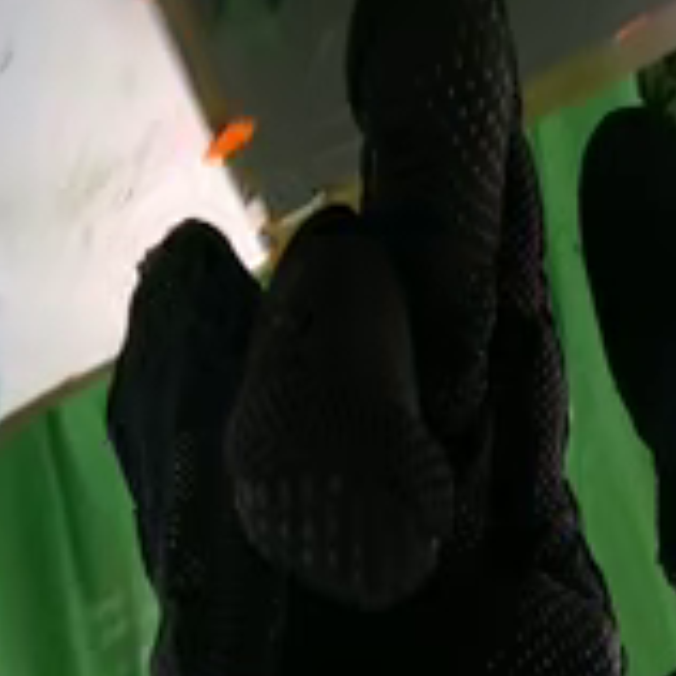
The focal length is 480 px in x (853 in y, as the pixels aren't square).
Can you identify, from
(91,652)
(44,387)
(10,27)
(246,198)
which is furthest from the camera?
(91,652)

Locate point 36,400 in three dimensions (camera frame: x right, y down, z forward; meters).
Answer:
(-0.210, 0.024, 0.361)

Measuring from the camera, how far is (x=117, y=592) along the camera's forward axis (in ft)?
3.976

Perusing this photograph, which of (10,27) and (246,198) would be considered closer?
(10,27)

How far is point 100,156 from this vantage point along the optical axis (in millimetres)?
163

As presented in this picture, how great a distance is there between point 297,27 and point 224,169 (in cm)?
6.9

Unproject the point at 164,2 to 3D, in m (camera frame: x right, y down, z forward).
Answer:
(-0.043, -0.047, 0.123)

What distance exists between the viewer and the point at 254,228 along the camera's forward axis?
287 mm

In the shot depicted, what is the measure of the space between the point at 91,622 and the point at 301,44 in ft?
4.171

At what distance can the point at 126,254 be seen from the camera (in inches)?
9.28

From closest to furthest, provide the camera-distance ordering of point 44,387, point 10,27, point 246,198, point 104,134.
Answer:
point 10,27 → point 104,134 → point 246,198 → point 44,387

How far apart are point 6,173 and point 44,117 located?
0.072 ft

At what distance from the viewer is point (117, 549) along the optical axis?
121.5cm

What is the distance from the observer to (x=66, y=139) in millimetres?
149

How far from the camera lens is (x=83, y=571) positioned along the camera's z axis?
1225 mm

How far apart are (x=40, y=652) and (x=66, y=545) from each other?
0.139m

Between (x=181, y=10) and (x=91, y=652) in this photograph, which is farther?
(x=91, y=652)

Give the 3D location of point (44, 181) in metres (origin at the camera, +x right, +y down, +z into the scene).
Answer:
(-0.093, -0.028, 0.162)

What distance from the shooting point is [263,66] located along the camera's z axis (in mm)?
163

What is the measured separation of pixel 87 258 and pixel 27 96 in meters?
0.097

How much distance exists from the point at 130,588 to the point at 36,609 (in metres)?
0.214

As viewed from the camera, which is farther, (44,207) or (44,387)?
(44,387)

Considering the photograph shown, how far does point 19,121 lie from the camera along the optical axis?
0.135 metres
